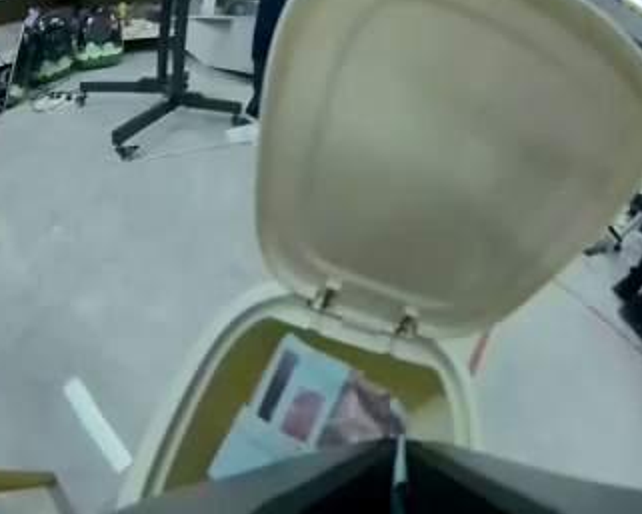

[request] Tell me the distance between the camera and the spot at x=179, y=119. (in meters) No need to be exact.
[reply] It's 1.32 metres away.
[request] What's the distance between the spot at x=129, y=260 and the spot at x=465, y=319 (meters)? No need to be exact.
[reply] Around 0.79 metres.
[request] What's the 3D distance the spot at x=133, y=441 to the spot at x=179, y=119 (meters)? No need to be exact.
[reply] 1.31 metres
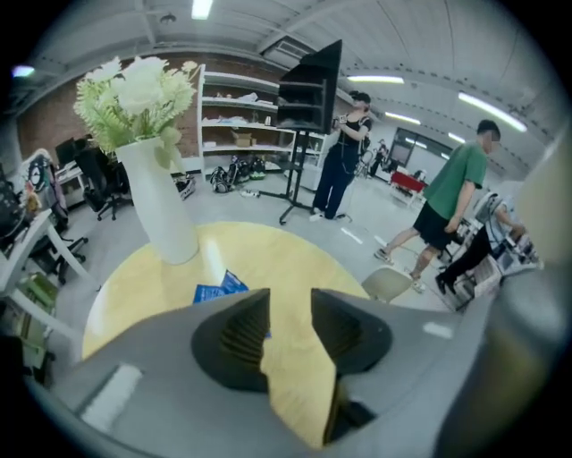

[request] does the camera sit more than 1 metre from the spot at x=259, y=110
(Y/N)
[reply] Y
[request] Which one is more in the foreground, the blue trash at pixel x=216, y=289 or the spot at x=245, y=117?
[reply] The closer one is the blue trash at pixel x=216, y=289.
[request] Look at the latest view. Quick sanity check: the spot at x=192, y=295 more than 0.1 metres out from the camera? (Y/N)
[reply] Y
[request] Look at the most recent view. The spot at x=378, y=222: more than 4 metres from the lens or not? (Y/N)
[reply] N
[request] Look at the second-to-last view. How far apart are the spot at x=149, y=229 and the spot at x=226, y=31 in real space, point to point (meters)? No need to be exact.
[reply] I'd say 1.81 metres.
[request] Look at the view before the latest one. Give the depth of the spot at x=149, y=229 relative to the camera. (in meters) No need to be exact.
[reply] Somewhere near 0.82 metres.
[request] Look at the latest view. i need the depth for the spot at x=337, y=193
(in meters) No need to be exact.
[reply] Close to 1.63 metres.
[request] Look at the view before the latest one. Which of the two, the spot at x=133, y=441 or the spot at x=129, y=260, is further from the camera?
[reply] The spot at x=129, y=260 is the more distant one.
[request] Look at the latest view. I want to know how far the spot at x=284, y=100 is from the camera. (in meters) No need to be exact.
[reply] Somewhere near 1.30 metres.
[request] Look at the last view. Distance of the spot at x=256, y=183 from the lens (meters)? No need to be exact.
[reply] Approximately 2.44 metres.
